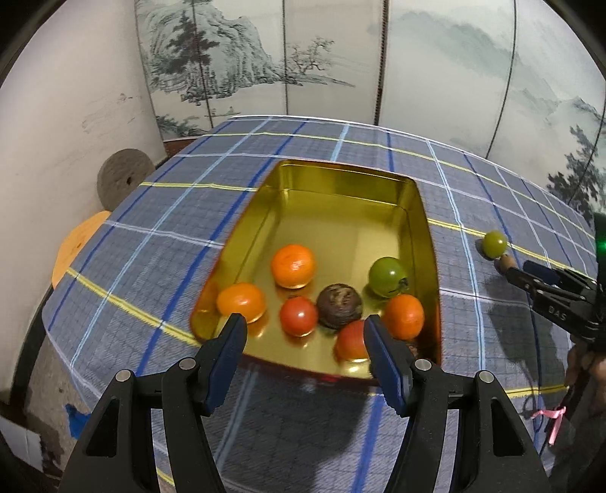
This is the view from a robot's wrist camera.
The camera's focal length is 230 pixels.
How far away from the viewer does the spot at pixel (164, 311) sit?
7.9 inches.
Find the distance between the plaid tablecloth at (182, 212) and the camera.
11.7 inches.
Need to know if the spot at pixel (215, 101) is further from the camera than the red tomato at (298, 316).
Yep.
Please identify which of the dark wrinkled brown fruit at (338, 305) and the spot at pixel (392, 121) is nearest the camera.
The dark wrinkled brown fruit at (338, 305).
How far into the scene is the spot at pixel (314, 455), counting from the camera?
4.9 inches.
What's the depth of the spot at pixel (244, 312) in this frame?
6.9 inches.
When you look at this picture and think about how far things are from the camera, which would you say is nearer, the spot at pixel (216, 236) or the spot at pixel (303, 359)?
The spot at pixel (303, 359).
